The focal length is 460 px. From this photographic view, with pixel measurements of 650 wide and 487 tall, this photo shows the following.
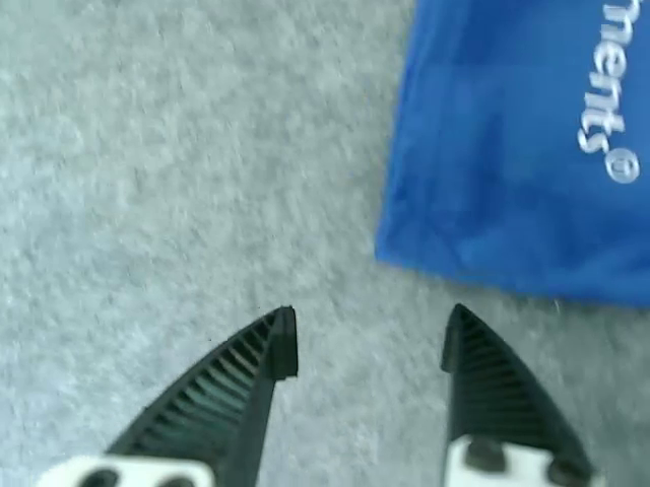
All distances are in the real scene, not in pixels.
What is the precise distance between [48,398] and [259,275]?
0.138m

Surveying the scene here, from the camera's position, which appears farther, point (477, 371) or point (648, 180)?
point (648, 180)

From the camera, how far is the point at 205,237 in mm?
239

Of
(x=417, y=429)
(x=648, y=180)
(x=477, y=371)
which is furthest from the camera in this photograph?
(x=417, y=429)

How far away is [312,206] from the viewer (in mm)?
230

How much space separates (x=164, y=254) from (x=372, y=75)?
0.462 ft

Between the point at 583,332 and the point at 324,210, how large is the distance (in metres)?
0.133

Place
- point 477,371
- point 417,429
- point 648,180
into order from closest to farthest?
point 477,371
point 648,180
point 417,429

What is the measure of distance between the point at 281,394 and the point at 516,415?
160 millimetres

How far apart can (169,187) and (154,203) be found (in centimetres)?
1.2

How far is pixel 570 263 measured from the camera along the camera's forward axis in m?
0.195

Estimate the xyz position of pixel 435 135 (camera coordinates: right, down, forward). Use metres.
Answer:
(0.050, -0.049, 0.206)

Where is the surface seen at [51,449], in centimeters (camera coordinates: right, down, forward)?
(-14.9, 11.3, 25.1)

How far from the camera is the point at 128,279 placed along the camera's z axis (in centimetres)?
24.6

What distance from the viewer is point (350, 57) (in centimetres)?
22.9

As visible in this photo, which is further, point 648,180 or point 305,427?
point 305,427

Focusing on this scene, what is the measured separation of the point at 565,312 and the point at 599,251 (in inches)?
1.38

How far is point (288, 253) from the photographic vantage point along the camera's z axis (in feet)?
0.761

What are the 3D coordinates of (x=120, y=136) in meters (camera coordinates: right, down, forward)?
(-0.110, -0.058, 0.248)

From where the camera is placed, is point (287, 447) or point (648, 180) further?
point (287, 447)

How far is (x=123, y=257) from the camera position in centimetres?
24.6

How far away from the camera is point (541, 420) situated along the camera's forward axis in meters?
0.087

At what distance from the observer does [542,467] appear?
0.243 feet
